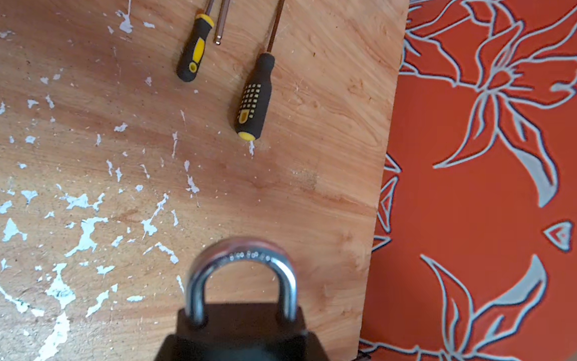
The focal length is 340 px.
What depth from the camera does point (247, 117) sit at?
338mm

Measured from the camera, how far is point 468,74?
2.307 ft

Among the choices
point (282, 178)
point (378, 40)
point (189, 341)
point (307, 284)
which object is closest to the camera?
point (189, 341)

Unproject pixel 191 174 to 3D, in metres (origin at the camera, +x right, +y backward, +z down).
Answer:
(-0.095, -0.315, -0.006)

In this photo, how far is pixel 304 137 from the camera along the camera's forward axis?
1.521ft

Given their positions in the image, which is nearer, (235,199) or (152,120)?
(152,120)

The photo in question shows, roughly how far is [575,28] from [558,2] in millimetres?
55

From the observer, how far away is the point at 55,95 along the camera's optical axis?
212 mm

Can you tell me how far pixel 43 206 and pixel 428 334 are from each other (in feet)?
2.222

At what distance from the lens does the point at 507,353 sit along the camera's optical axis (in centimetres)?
62.0

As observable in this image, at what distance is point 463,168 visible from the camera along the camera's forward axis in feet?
2.259

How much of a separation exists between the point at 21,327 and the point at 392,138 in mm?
712

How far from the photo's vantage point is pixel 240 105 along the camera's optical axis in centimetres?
35.1

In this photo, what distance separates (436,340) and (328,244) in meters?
0.300

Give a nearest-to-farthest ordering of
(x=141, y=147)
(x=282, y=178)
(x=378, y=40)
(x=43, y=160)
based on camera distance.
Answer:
(x=43, y=160) < (x=141, y=147) < (x=282, y=178) < (x=378, y=40)

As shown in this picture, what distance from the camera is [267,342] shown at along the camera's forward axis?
80 mm

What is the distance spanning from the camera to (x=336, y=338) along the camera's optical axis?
1.963 feet

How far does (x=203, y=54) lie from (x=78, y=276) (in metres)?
0.211

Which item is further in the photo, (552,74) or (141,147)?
(552,74)

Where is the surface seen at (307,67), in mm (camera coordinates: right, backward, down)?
(22, -449, -141)

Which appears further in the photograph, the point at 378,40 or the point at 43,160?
the point at 378,40

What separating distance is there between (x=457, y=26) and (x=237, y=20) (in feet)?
1.856

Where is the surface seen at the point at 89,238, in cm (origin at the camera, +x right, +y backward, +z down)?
(-15.5, -24.4, 4.2)
